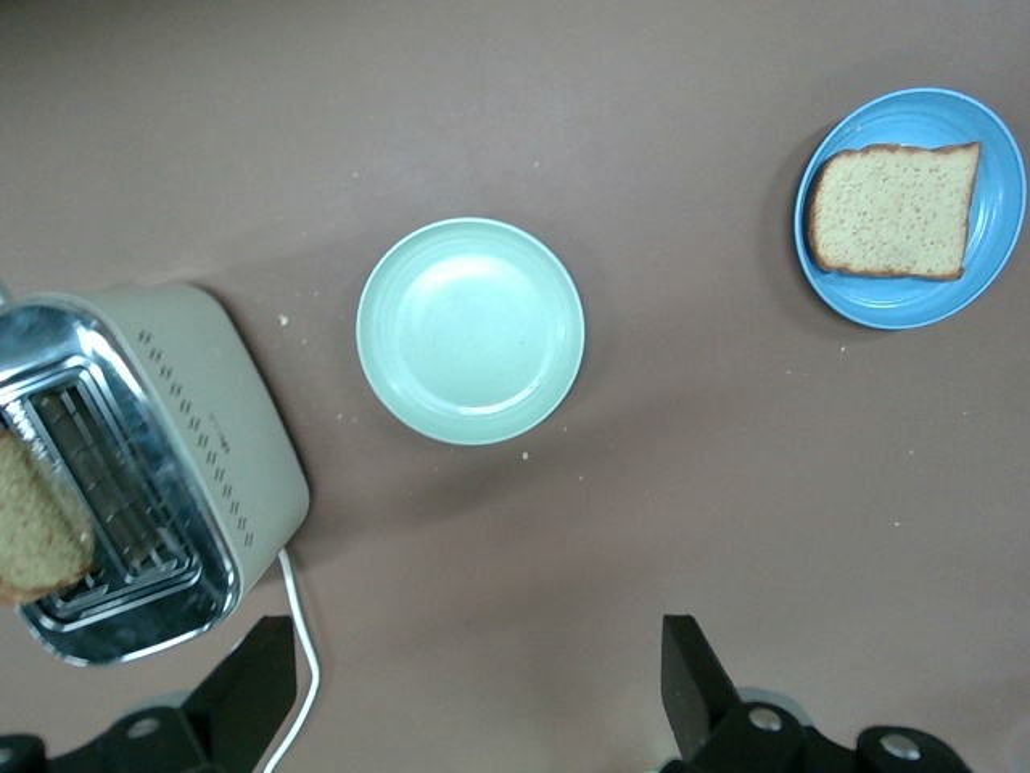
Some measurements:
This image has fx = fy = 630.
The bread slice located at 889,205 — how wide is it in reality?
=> 13.5 cm
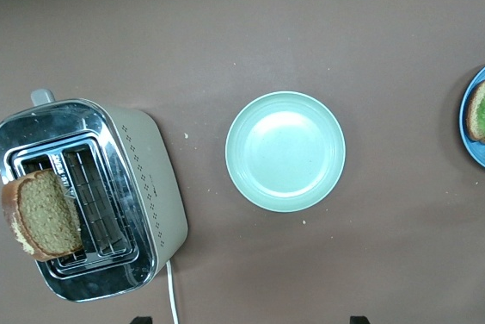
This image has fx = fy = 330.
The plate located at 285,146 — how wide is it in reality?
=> 19.8 cm
